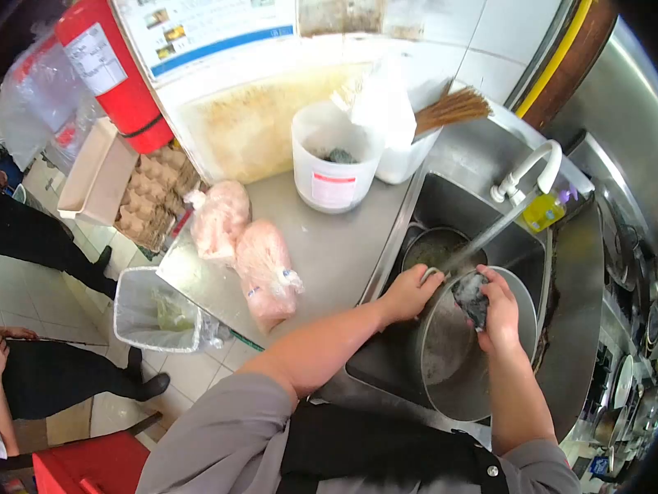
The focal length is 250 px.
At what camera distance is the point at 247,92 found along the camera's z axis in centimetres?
32.3

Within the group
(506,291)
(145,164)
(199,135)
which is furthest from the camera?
(145,164)

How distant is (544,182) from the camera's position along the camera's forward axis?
293mm

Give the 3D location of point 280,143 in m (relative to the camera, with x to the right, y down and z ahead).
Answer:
(-0.091, -0.201, 0.456)

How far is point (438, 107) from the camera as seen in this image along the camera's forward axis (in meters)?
0.409

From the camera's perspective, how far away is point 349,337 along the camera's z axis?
1.197ft

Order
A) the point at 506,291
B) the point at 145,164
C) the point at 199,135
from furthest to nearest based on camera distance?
the point at 145,164
the point at 199,135
the point at 506,291

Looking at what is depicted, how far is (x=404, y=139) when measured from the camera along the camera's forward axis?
433 mm

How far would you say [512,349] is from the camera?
10.43 inches

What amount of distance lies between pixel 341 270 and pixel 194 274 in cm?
29.3

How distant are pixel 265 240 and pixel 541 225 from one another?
28.20 inches

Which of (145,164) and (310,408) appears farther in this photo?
(145,164)

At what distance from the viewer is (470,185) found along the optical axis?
24.89 inches

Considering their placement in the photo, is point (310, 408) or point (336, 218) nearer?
point (310, 408)

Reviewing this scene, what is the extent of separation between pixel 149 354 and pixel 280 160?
1.282m

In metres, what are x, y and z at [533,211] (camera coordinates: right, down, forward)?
(0.587, -0.105, 0.541)

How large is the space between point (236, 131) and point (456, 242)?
0.697m

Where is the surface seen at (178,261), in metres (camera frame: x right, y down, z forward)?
(-0.309, 0.028, 0.456)

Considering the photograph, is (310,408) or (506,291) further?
(310,408)

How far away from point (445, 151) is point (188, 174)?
0.683 meters

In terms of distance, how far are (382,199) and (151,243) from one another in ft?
1.917

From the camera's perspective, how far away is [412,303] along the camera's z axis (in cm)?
39.0

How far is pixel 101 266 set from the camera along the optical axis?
44.43 inches
